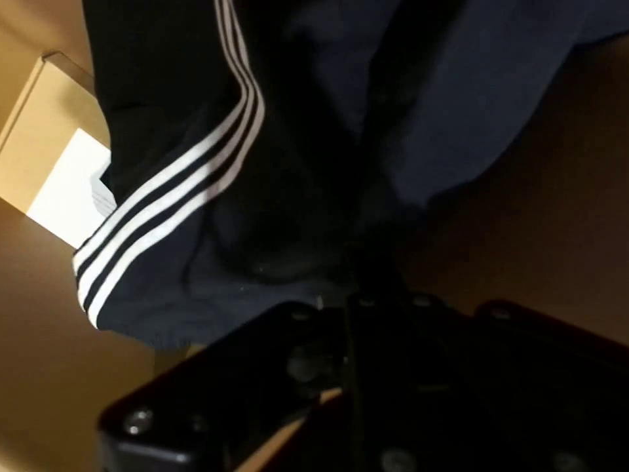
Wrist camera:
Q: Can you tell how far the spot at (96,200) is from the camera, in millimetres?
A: 452mm
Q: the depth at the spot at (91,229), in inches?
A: 18.5in
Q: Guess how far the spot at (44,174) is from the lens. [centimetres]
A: 44.1cm
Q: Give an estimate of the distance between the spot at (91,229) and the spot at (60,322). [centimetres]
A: 10.3cm
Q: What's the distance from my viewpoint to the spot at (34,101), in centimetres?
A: 40.2cm
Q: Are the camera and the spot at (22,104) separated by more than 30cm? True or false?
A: True
